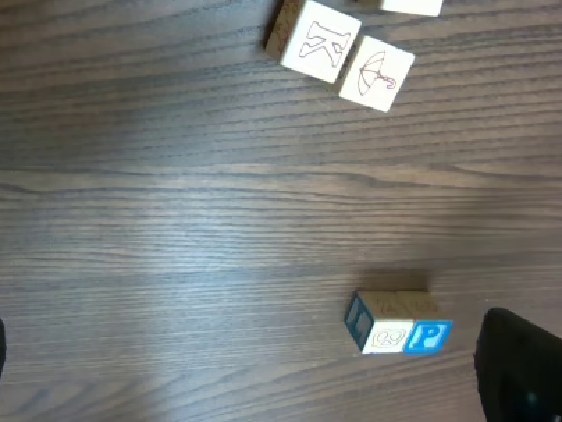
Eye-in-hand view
Is the pale block at (313,31) less than 1.6 centimeters wide from edge to edge? Reply YES or NO.
=> NO
In comparison to the blue-P block at (424,343), how is the pale block at (313,31) placed relative to the camera: closer or farther?
=> Closer
Assuming the blue-P block at (424,343) stays put, should the pale block at (313,31) be carried down or up in the picture to reach it?
=> Down
